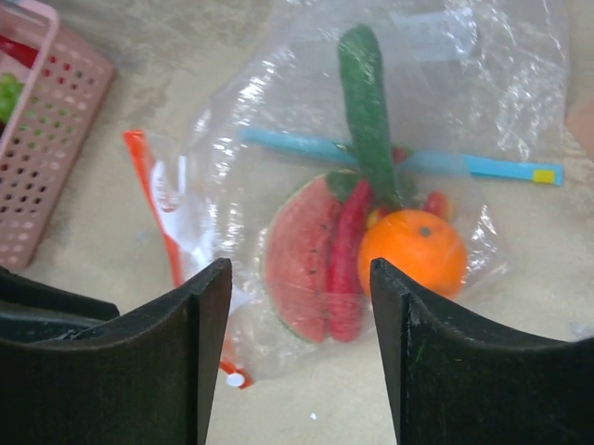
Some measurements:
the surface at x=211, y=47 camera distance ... 0.388 metres
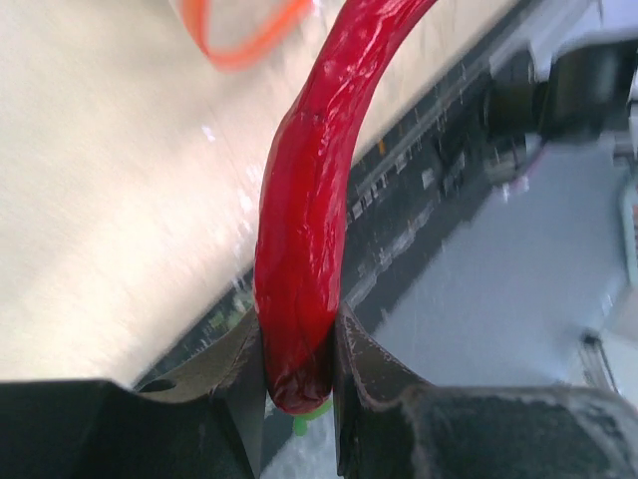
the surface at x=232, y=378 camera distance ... 0.077 metres
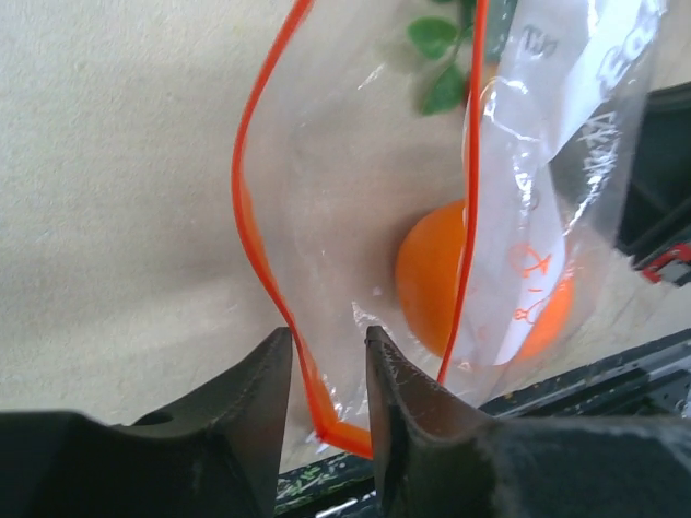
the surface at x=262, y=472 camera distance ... 0.096 metres
